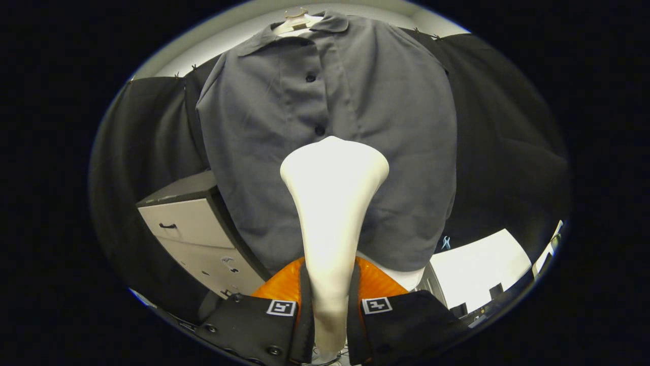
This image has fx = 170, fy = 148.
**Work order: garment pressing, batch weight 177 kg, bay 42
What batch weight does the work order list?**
177 kg

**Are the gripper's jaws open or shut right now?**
Closed around something

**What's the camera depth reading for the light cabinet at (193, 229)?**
about 30.5 cm

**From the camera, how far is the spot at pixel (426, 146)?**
about 21.0 cm

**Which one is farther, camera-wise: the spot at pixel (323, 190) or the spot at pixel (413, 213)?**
the spot at pixel (413, 213)

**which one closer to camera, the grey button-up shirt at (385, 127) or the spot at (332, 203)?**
the spot at (332, 203)

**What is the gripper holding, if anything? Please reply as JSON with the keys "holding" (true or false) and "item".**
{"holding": true, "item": "smooth white object with a narrow handle and a wide, flared head"}

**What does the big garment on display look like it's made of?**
Woven fabric

